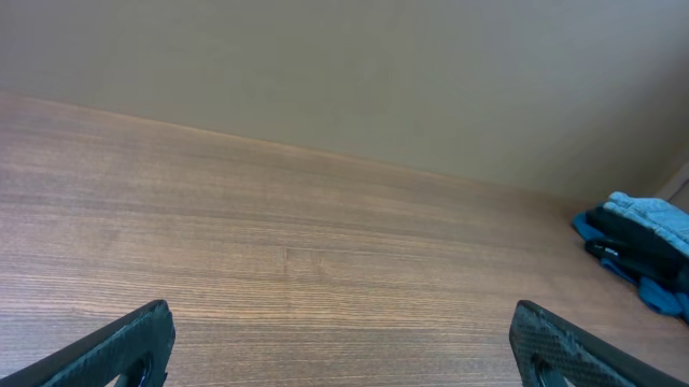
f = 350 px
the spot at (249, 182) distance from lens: 0.478 metres
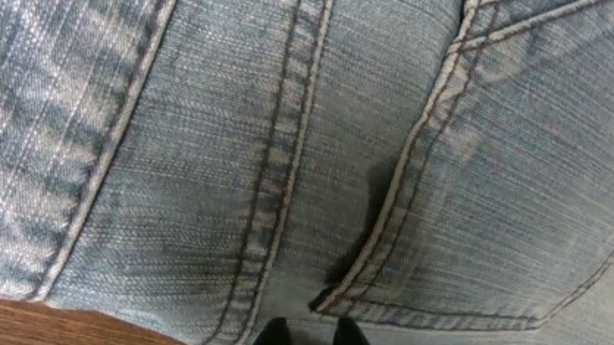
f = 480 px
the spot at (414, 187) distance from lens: 0.127 metres
